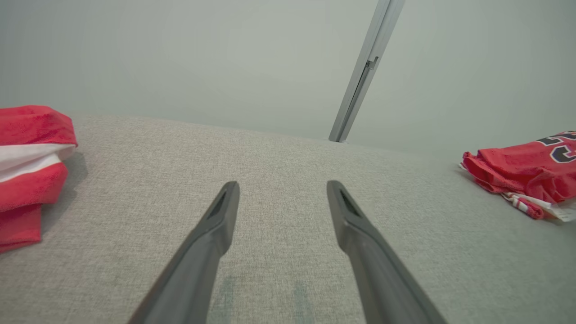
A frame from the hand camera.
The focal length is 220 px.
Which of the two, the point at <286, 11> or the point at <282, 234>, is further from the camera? the point at <286, 11>
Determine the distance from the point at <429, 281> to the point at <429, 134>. ~73.7 centimeters
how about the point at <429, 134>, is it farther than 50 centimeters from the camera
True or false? true
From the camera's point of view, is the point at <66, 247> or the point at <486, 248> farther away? the point at <486, 248>
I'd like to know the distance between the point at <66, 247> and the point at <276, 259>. ~13.8 centimeters
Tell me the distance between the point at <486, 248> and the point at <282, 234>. ~21.9 centimeters
